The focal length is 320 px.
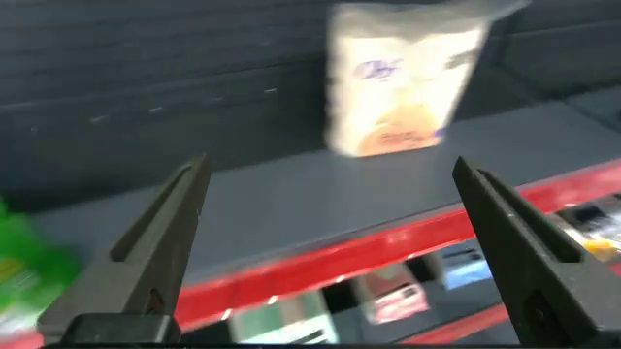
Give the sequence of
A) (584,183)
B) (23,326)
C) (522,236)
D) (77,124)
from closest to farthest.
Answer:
(522,236), (23,326), (584,183), (77,124)

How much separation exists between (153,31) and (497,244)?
493 mm

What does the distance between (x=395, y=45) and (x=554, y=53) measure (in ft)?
1.756

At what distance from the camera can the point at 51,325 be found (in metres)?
0.062

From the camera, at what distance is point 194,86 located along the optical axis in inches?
19.58

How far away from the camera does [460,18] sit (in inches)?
11.55

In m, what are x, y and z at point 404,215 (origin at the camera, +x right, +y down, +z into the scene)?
(0.099, 0.038, 0.331)

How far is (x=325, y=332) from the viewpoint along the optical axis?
0.596m

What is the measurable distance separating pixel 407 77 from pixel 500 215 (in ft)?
0.848

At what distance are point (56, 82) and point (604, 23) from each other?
3.336ft

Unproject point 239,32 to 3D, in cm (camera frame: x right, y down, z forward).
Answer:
(-10.3, -21.8, 47.3)

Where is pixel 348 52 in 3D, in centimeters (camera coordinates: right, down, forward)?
(4.0, -12.4, 31.3)

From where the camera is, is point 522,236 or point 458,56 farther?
point 458,56

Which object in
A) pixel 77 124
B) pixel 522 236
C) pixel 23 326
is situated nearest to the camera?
pixel 522 236

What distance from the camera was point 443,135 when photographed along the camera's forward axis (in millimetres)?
429

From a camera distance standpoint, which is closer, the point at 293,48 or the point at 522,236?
the point at 522,236

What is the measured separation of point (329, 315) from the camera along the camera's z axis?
25.61 inches

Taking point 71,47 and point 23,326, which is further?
point 71,47

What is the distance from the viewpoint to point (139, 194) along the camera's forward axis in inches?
14.82

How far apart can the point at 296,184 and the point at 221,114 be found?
207 mm

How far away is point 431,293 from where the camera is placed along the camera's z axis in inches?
27.26

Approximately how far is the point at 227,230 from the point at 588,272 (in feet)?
0.977

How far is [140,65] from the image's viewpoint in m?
0.460
